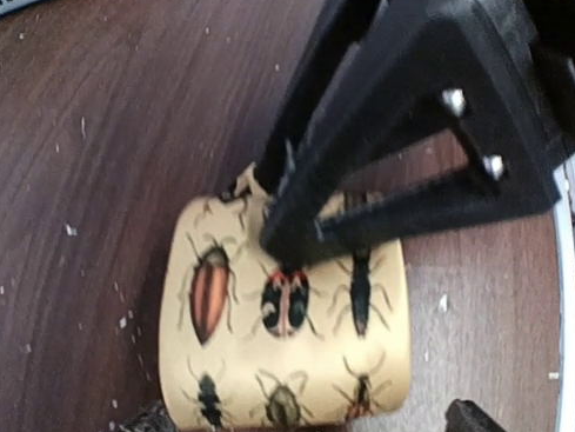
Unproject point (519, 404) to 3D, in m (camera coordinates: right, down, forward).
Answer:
(0.103, 0.085, 0.143)

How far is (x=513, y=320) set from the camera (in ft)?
0.524

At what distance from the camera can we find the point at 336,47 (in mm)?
116

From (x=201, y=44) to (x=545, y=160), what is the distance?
216 mm

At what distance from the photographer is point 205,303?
10.4 cm

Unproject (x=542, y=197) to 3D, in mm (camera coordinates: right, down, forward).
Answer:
(62, -5, 83)

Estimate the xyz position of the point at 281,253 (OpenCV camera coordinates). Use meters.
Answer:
(-0.002, 0.010, 0.107)

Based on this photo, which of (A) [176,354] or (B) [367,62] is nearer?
(B) [367,62]

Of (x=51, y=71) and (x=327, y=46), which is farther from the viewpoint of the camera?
(x=51, y=71)

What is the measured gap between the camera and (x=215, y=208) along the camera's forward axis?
0.401 feet

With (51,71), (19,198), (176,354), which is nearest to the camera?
(176,354)

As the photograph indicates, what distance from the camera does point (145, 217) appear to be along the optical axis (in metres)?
0.180

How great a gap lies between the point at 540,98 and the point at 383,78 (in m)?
0.034

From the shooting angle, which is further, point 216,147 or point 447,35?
point 216,147

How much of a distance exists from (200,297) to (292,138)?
2.37 inches

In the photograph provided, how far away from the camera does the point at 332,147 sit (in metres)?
0.085

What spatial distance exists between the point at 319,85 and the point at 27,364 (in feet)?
0.565

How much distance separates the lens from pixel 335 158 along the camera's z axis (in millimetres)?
87

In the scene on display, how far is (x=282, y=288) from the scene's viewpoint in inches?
4.16

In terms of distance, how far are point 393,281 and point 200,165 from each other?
0.123 metres

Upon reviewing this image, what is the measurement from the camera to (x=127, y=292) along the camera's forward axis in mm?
164

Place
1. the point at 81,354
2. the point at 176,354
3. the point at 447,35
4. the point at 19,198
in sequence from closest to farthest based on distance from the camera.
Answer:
the point at 447,35
the point at 176,354
the point at 81,354
the point at 19,198

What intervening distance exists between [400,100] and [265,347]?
6.8 centimetres
